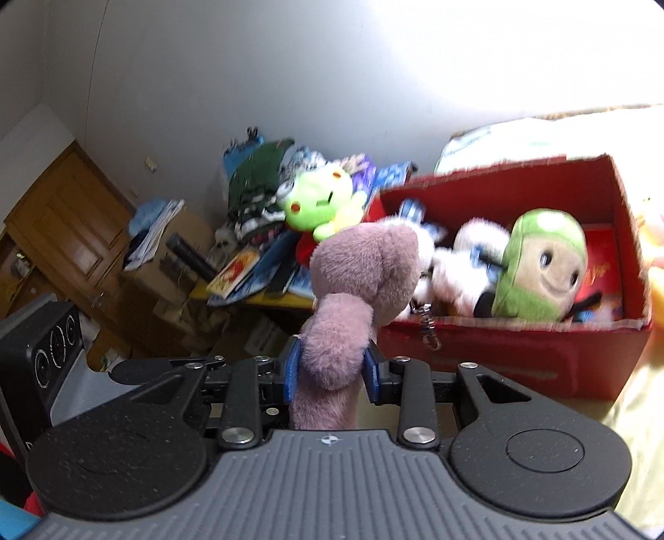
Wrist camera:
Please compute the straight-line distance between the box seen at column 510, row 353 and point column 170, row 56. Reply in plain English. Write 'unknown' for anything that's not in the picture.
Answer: Measured point to point, the box seen at column 510, row 353 and point column 170, row 56 are 1229 mm apart.
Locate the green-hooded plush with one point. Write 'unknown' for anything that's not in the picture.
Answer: column 539, row 266
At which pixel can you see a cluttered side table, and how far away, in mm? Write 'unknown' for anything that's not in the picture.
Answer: column 257, row 295, 704 mm
